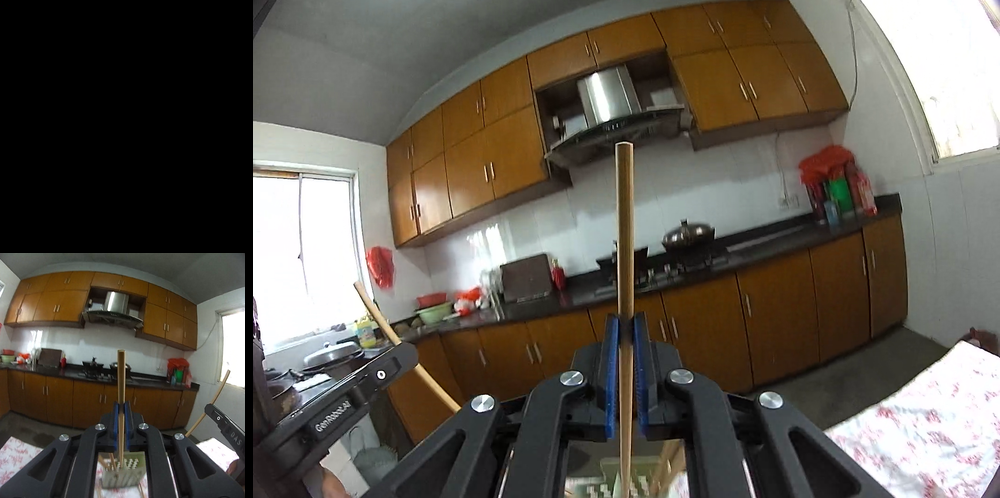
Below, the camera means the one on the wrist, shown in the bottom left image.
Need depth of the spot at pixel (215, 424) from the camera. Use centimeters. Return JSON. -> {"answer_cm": 113.3}
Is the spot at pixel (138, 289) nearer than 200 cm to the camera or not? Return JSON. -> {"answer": true}
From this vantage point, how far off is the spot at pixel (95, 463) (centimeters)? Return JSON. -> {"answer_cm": 5.1}
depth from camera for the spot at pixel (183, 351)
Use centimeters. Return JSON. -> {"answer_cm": 207.5}
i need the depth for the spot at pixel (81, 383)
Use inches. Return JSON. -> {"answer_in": 49.8}
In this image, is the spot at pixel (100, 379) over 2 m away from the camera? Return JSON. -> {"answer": false}
